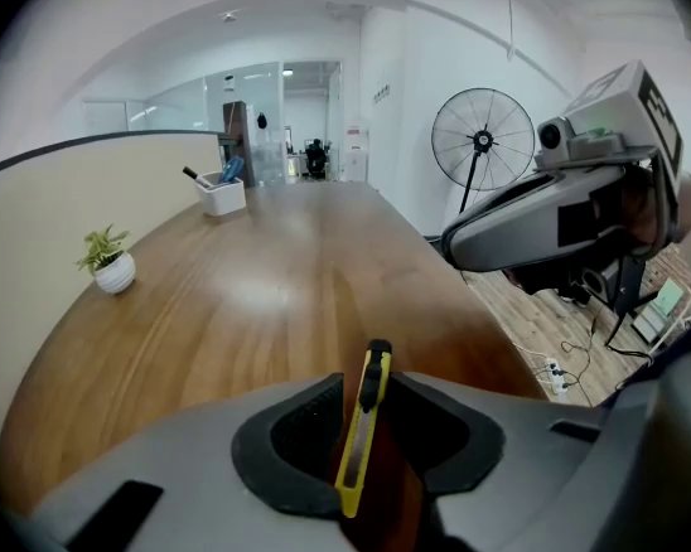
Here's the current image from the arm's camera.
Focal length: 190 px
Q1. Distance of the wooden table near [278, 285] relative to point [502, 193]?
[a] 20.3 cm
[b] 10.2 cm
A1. a

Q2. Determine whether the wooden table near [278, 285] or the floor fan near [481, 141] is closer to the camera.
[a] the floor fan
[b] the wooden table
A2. b

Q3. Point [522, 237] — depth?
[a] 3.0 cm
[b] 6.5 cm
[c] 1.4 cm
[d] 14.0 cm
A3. b

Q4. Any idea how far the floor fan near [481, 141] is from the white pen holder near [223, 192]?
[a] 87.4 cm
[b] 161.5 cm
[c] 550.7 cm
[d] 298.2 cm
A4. b

